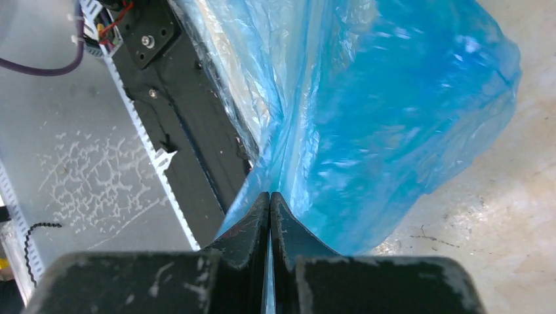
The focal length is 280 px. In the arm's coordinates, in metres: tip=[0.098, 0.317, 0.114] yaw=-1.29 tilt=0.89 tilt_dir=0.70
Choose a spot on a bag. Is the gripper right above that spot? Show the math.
Bag: pixel (393, 118)
Where the gripper would land: (306, 182)
Gap right in the picture: about 0.052 m
Gap up in the picture: about 0.045 m
Picture right, in the arm's axes = (cos(yaw), sin(yaw)) = (cos(-1.29), sin(-1.29)) = (0.277, -0.961)
Picture up, in the arm's axes = (-sin(yaw), cos(yaw)) = (0.961, 0.277)
Move = gap right * picture right + gap up * picture up = 0.052 * (0.277, -0.961) + 0.045 * (0.961, 0.277) = (0.058, -0.038) m
Goal = tip + move = (0.098, 0.317) + (0.058, -0.038) = (0.156, 0.279) m
Distance to move = sqrt(0.058^2 + (-0.038)^2) = 0.069 m
Lined up (within 0.02 m)? 0.069 >= 0.02, so no
